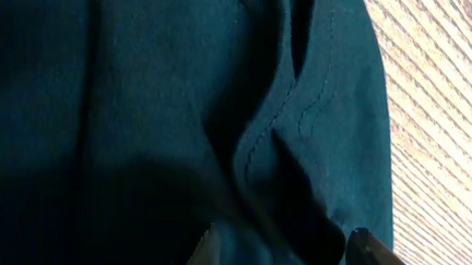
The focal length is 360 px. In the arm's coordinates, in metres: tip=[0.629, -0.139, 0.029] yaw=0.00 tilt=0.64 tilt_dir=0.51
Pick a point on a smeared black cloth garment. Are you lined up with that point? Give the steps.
Smeared black cloth garment: at (161, 108)
Where the gripper would land if lowered vertically: (249, 215)
Error right in the image ≈ -0.024 m
Error up in the image ≈ 0.036 m
Image right, in the arm's axes = (cos(yaw), sin(yaw)) = (cos(0.00), sin(0.00)) = (1.000, 0.000)
Image up, in the arm's axes = (-sin(yaw), cos(yaw)) = (0.000, 1.000)
Move = error right × image right + error up × image up = -0.024 × (1.000, 0.000) + 0.036 × (0.000, 1.000) = (-0.024, 0.036) m
New position = tip + move = (0.629, -0.139) + (-0.024, 0.036) = (0.605, -0.103) m
Length of the move = √((-0.024)² + 0.036²) = 0.043 m
Lined up (within 0.02 m)? 0.043 ≥ 0.02, so no
